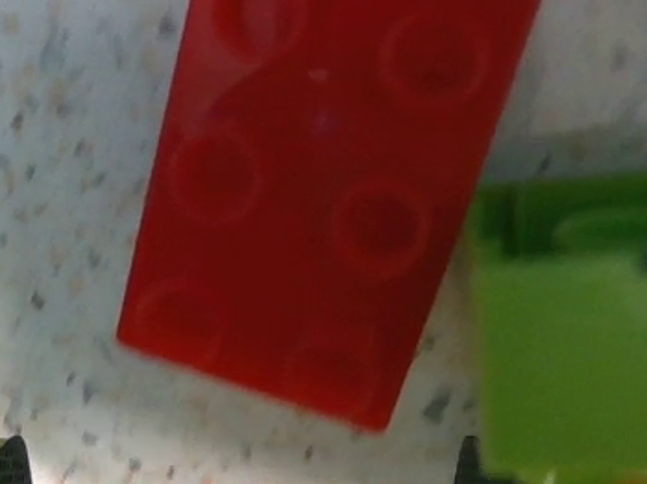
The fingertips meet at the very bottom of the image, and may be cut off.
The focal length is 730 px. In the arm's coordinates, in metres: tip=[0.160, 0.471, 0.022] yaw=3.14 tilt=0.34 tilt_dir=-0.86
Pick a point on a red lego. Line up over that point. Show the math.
Red lego: pixel (365, 80)
Where the gripper would land: (257, 438)
Offset right in the image ≈ 0.016 m
Offset up in the image ≈ 0.051 m
Image right, in the arm's axes = (cos(yaw), sin(yaw)) = (cos(3.14), sin(3.14)) = (-1.000, 0.002)
Image up, in the arm's axes = (-sin(yaw), cos(yaw)) = (-0.002, -1.000)
Move = offset right * image right + offset up * image up = 0.016 * (-1.000, 0.002) + 0.051 * (-0.002, -1.000) = (-0.016, -0.051) m
Goal = tip + move = (0.160, 0.471) + (-0.016, -0.051) = (0.144, 0.420) m
Distance to move = sqrt((-0.016)^2 + (-0.051)^2) = 0.053 m
Lined up to begin with (within 0.02 m)? 0.053 >= 0.02, so no
